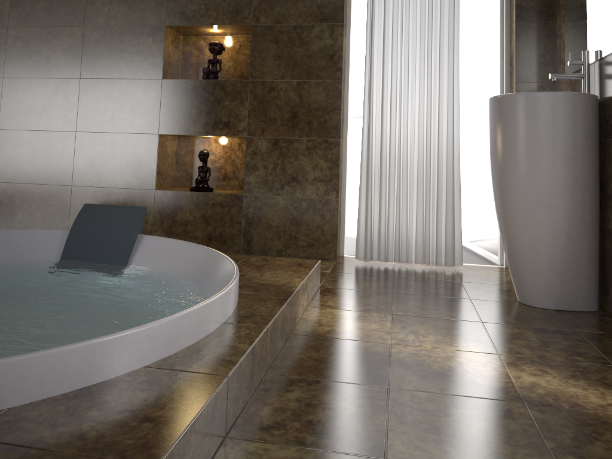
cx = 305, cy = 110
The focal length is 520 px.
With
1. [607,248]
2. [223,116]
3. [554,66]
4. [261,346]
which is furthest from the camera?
[223,116]

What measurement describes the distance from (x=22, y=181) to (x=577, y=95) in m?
3.35

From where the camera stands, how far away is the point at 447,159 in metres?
2.94

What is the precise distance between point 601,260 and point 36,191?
330 centimetres

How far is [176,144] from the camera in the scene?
3584mm

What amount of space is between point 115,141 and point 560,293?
267 centimetres

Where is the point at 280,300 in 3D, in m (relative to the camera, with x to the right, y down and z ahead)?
(-0.09, 0.62, 1.70)

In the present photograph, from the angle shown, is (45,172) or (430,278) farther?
(45,172)

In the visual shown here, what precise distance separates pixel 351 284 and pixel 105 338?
1.57 m

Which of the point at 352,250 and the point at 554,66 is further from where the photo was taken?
the point at 352,250

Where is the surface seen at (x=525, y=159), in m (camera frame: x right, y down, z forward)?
(0.91, 0.20, 2.15)

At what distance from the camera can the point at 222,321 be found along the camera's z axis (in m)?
1.44

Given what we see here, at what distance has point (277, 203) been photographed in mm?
3146

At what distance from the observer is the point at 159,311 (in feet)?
5.45

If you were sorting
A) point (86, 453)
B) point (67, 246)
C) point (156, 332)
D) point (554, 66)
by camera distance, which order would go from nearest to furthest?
point (86, 453), point (156, 332), point (67, 246), point (554, 66)

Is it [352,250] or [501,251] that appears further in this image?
[352,250]

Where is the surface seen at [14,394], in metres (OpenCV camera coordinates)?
(-0.53, 0.52, 0.94)

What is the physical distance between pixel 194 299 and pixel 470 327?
1.00 metres

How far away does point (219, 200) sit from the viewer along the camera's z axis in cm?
321

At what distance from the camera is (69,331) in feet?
4.79

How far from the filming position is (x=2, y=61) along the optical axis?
3582 mm

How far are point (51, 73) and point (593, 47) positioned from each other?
10.6ft

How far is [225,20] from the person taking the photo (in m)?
3.32
